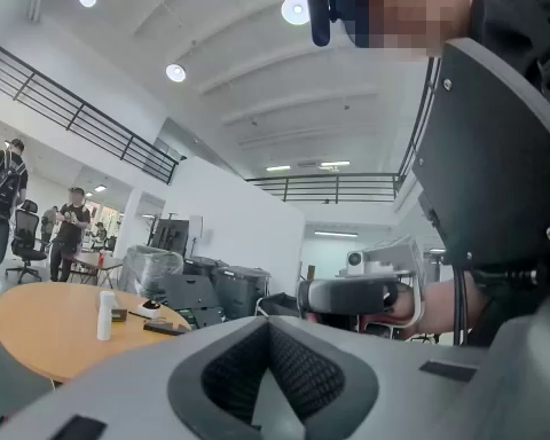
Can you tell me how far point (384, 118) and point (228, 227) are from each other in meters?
7.537

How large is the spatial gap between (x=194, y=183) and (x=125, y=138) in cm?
298.8

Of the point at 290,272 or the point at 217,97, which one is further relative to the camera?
the point at 217,97

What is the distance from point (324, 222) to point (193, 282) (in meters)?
4.565

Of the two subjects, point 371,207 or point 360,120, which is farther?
point 360,120

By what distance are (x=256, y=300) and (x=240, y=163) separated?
29.780 feet

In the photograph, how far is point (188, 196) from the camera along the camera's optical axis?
17.671 feet

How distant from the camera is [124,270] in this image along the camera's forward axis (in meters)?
2.049

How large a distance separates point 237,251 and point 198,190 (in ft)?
8.623

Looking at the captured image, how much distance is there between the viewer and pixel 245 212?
4286mm

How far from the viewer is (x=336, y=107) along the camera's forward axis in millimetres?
6294

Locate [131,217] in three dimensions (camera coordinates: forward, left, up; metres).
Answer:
(4.941, 5.007, 0.126)

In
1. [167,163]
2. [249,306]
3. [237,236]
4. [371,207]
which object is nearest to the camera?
[249,306]

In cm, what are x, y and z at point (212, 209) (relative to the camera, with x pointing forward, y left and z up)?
(477.0, 179.3, 32.0)

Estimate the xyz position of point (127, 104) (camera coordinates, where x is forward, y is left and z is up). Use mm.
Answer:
(4341, 5250, 4223)

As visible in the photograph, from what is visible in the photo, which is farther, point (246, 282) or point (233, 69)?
point (233, 69)

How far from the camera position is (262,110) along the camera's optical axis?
6.991m

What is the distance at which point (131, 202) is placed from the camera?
4894 mm

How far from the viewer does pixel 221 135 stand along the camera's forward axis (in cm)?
848.7

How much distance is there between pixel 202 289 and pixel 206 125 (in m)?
8.243

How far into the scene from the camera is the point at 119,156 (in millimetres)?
4478

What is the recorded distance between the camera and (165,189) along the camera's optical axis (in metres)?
5.952

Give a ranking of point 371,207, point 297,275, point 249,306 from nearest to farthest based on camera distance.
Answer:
point 249,306
point 297,275
point 371,207
